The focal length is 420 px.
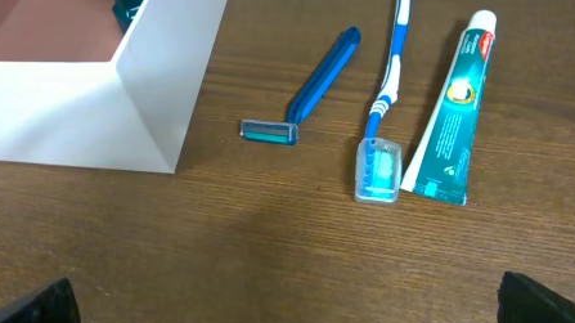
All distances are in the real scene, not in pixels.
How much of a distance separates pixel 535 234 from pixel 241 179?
0.161 meters

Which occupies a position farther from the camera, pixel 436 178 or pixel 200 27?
pixel 200 27

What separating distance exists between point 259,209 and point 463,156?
11.7cm

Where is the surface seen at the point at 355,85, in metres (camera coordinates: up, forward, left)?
(0.051, 0.282, -0.046)

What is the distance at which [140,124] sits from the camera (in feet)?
0.687

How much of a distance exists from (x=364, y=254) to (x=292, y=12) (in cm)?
20.2

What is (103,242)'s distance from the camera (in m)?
0.232

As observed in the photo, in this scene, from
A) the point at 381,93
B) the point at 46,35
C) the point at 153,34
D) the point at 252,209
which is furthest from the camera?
the point at 46,35

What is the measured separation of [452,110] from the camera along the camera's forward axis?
245mm

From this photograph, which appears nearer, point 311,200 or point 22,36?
point 311,200

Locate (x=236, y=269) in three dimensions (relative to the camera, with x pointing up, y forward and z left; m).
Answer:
(-0.056, 0.219, 0.027)

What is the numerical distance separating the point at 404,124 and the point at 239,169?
0.106 meters

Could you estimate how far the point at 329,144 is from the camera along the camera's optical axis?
10.12 inches

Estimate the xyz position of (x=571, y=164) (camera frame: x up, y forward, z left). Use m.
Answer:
(-0.001, 0.239, -0.161)

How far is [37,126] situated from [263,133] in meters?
0.126

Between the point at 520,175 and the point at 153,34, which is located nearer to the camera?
the point at 153,34

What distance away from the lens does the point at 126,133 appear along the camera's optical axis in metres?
0.218

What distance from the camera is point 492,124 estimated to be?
25.7cm

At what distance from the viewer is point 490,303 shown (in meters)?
0.203

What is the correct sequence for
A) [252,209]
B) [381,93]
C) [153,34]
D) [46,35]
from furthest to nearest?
[46,35], [381,93], [252,209], [153,34]

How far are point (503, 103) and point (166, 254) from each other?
0.224 m

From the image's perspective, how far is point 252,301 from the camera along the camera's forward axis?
0.689 feet

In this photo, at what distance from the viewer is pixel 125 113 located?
0.203m
